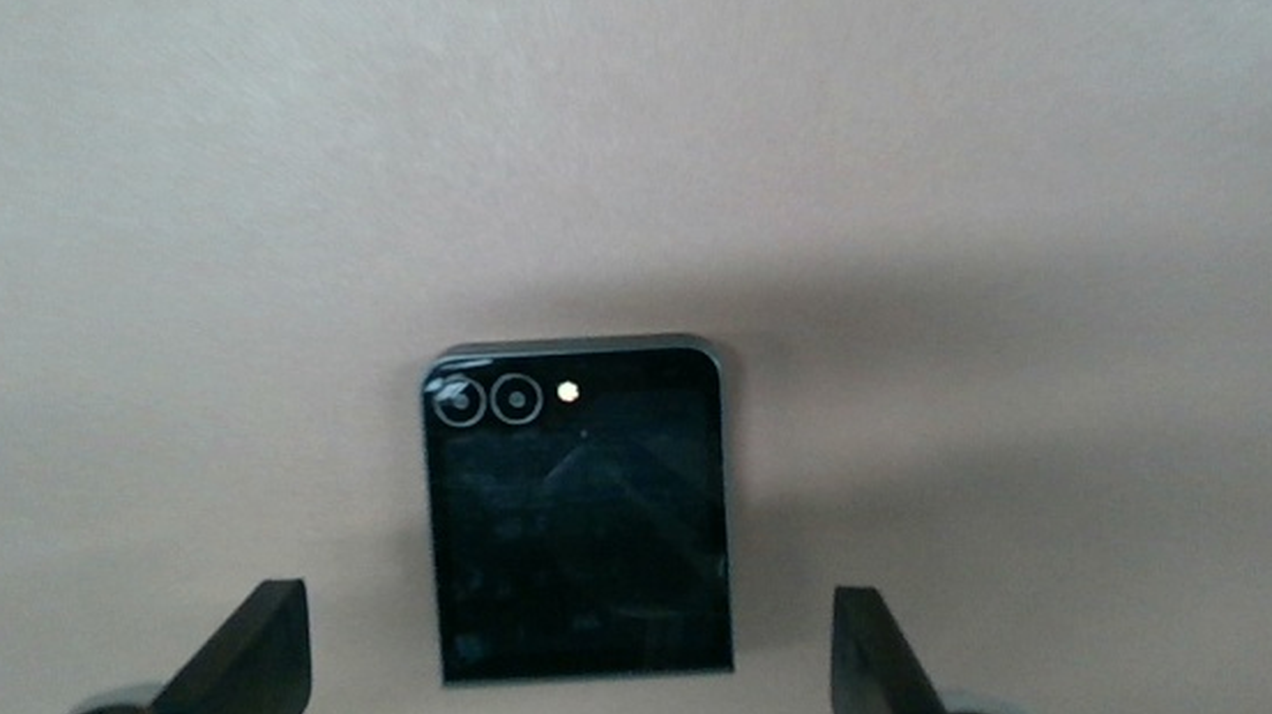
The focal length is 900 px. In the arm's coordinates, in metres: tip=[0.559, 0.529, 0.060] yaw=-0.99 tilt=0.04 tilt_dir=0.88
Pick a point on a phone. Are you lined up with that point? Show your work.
Phone: at (572, 447)
Where the gripper would land: (591, 523)
Gap right in the picture ≈ -0.004 m
Gap up in the picture ≈ 0.018 m
Picture right, in the arm's axes = (cos(yaw), sin(yaw)) = (cos(-0.99), sin(-0.99)) = (0.549, -0.836)
Picture up, in the arm's axes = (-sin(yaw), cos(yaw)) = (0.836, 0.549)
Move = gap right × picture right + gap up × picture up = -0.004 × (0.549, -0.836) + 0.018 × (0.836, 0.549) = (0.013, 0.013) m
Goal = tip + move = (0.559, 0.529) + (0.013, 0.013) = (0.572, 0.542) m
Length of the move = √(0.013² + 0.013²) = 0.018 m
Lined up (within 0.02 m)? 0.018 < 0.02, so yes
